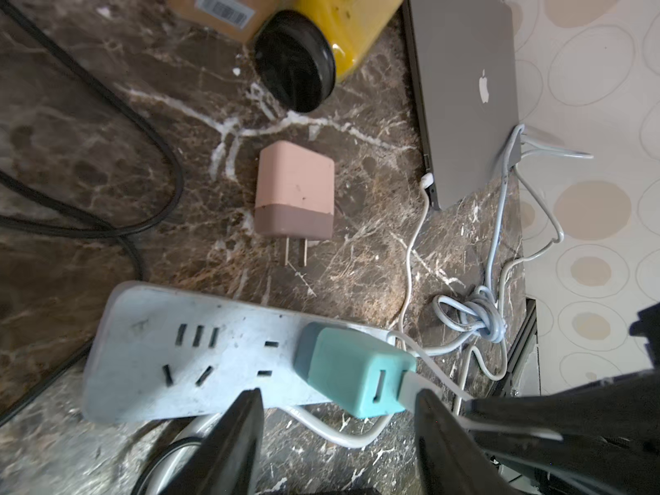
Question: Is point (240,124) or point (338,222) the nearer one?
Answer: Point (240,124).

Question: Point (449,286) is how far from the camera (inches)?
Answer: 12.8 inches.

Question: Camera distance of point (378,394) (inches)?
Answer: 4.6 inches.

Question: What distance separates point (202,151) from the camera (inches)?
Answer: 5.5 inches.

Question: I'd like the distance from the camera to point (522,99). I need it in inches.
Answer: 20.4 inches.

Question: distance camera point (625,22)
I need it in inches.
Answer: 15.9 inches.

